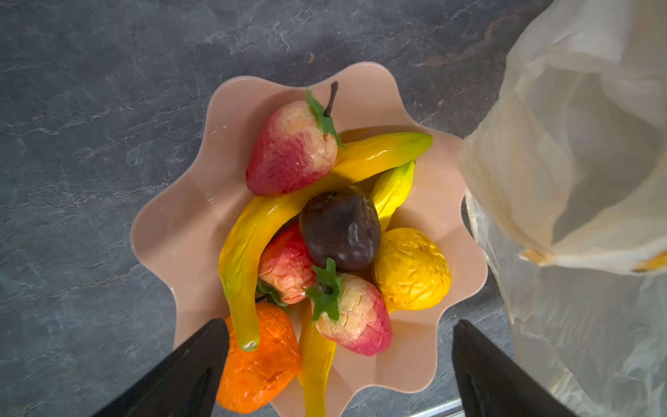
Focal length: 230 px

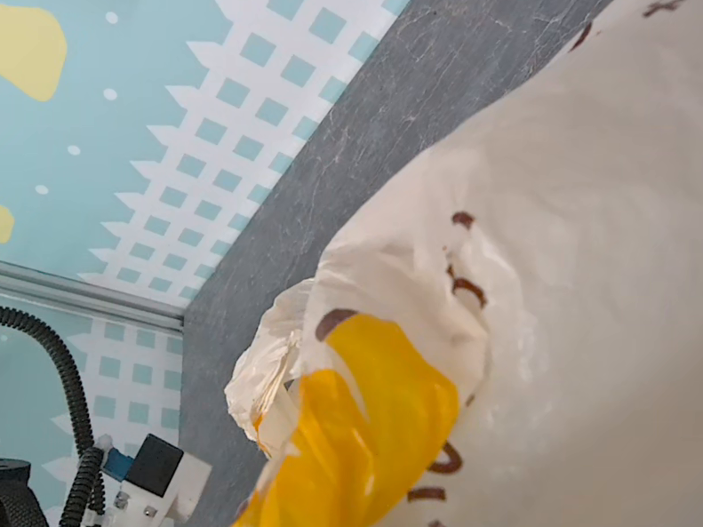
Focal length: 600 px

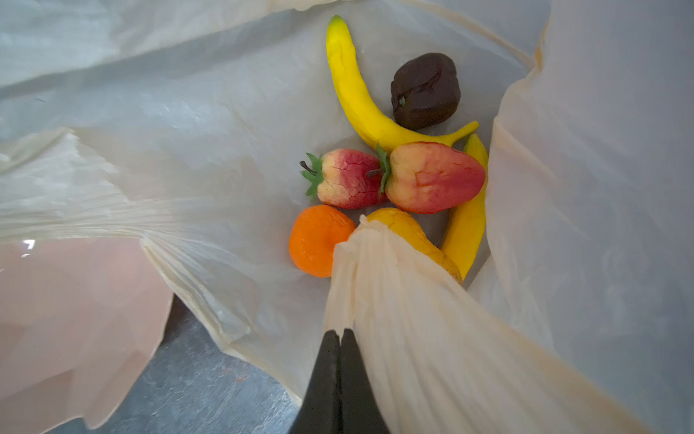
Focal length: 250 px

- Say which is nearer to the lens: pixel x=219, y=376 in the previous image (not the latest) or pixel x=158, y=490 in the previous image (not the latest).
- Pixel x=158, y=490 in the previous image (not the latest)
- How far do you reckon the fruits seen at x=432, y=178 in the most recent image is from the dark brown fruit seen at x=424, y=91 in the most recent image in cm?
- 7.2 centimetres
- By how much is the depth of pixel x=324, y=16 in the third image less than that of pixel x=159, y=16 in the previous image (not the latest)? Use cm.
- 32.2 centimetres
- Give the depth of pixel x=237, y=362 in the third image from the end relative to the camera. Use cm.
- 14.0 centimetres
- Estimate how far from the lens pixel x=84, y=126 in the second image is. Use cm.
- 67.8 centimetres
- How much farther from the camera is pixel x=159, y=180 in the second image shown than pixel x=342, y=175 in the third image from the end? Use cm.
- 57.0 centimetres
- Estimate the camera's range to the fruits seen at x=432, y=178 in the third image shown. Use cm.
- 18.6 centimetres
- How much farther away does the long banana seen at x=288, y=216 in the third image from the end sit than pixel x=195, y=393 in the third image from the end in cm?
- 10.9 centimetres
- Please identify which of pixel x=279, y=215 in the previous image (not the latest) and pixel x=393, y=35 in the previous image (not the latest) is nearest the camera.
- Pixel x=393, y=35 in the previous image (not the latest)
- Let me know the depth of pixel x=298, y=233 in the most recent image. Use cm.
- 21.5 centimetres
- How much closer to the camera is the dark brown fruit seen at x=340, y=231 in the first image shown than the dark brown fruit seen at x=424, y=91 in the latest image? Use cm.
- 5.0 centimetres
